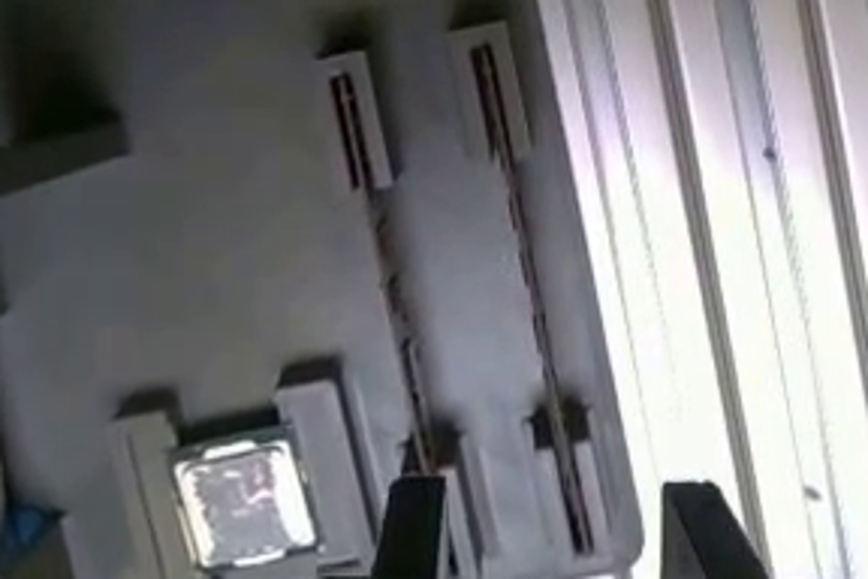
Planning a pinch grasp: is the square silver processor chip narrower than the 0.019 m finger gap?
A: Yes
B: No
B
